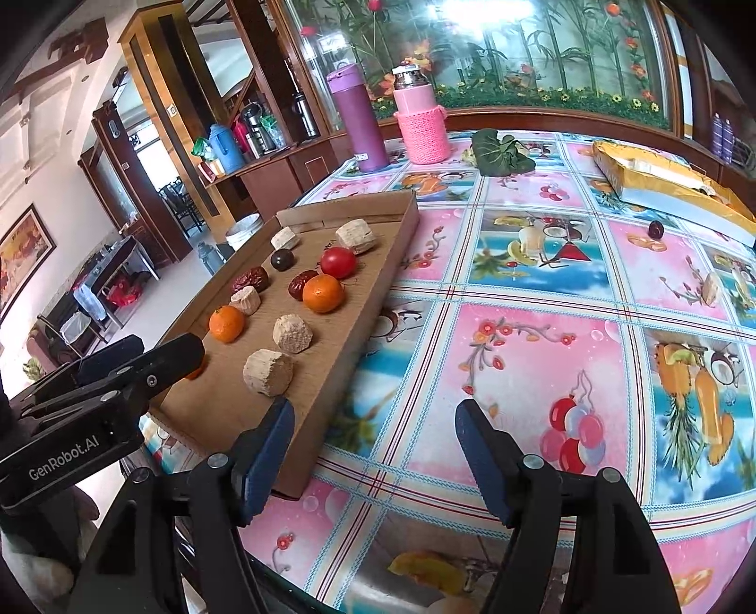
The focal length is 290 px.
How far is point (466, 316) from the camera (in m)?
0.200
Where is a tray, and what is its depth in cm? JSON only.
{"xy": [206, 412], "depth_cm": 20.4}
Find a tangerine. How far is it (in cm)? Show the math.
Location: (324, 291)
Opposite edges: (306, 305), (339, 282)
Apparent span = √((339 - 306)² + (305 - 282)²) = 40 px
True span ≈ 3.3 cm
Depth = focal length × true span / apparent span = 290 × 3.3 / 40 = 23.9 cm
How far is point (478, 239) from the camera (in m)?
0.260
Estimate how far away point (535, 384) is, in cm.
15.0
